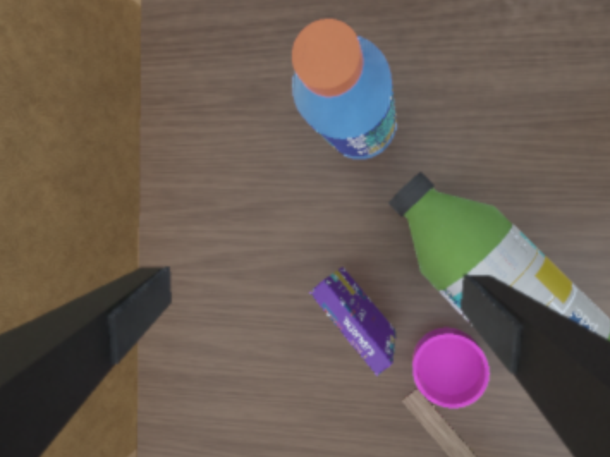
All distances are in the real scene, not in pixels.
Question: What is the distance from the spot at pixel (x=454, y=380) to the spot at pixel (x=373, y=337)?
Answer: 0.098 meters

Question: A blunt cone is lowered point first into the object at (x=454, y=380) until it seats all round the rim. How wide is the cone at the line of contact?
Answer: 0.045 meters

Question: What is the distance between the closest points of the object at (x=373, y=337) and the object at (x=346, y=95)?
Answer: 0.081 meters

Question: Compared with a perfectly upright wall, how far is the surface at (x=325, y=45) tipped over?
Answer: 90°

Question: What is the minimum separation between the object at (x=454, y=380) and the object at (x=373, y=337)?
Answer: 0.017 meters

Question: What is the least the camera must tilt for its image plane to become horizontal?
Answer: 13°

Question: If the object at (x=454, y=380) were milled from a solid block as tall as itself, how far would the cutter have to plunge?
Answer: 0.017 meters

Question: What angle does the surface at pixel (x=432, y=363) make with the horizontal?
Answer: 0°

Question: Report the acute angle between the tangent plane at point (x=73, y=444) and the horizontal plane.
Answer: 90°

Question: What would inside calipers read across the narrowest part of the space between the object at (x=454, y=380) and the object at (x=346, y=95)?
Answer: 0.134 meters

